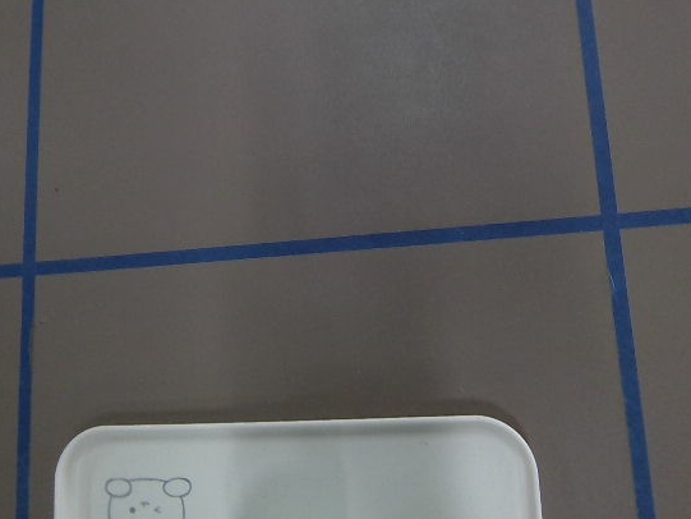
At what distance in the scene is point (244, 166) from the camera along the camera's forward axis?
1.361ft

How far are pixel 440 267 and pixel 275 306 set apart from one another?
0.373 ft

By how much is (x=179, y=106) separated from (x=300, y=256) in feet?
0.474

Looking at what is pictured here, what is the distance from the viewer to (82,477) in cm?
40.1

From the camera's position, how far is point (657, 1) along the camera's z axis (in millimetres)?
387

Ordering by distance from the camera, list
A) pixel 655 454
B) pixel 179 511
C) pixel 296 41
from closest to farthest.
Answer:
pixel 655 454
pixel 179 511
pixel 296 41

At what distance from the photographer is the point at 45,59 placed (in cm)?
44.6

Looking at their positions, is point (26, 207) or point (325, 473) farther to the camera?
point (26, 207)

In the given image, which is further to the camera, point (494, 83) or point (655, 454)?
point (494, 83)

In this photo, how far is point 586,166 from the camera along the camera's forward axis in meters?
0.382

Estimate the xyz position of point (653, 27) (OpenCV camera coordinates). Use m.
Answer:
(0.204, -0.154, 0.386)

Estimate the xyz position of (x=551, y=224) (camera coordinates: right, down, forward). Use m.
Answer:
(0.133, -0.023, 0.382)

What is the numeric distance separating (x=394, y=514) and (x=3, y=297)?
31.5cm

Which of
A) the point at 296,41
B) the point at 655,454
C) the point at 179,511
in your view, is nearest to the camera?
the point at 655,454

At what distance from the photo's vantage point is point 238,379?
1.310ft

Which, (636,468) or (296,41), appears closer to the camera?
(636,468)

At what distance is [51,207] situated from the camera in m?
0.432

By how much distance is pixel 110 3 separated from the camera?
44.4cm

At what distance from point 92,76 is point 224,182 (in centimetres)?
13.6

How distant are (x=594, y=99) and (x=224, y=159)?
0.255 m

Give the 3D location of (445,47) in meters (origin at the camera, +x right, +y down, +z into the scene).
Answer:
(0.069, -0.147, 0.404)

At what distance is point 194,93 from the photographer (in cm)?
42.6

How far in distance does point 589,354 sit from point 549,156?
0.129 meters
